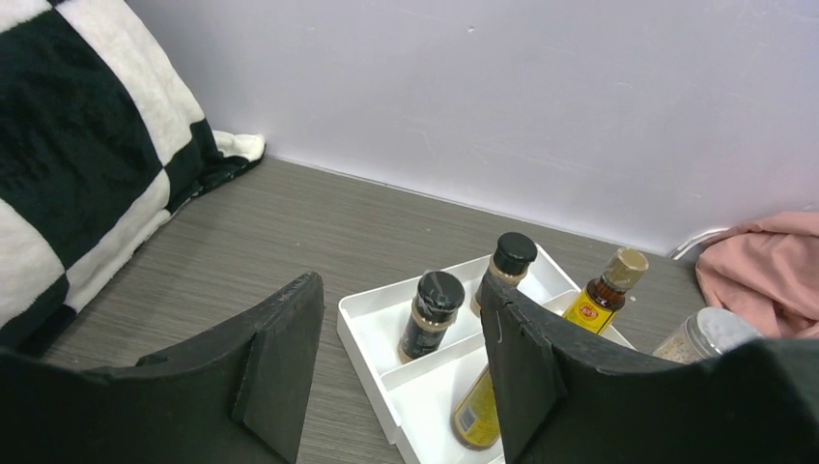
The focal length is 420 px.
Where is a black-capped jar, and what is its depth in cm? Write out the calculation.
Pixel: (438, 297)
Opposite edges: (410, 312), (450, 325)
Size in pixels = √((450 − 410)² + (325 − 312)²) = 42 px
Actual size ≈ 3.6 cm
Distance from the camera = focal length × actual size ÷ size in pixels = 420 × 3.6 ÷ 42 = 36.0 cm
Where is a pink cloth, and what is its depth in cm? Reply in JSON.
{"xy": [757, 265], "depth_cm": 54.5}
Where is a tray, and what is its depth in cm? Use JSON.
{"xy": [416, 391], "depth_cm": 39.5}
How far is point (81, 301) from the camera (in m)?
0.382
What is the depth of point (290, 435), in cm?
10.6
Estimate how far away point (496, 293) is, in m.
0.124
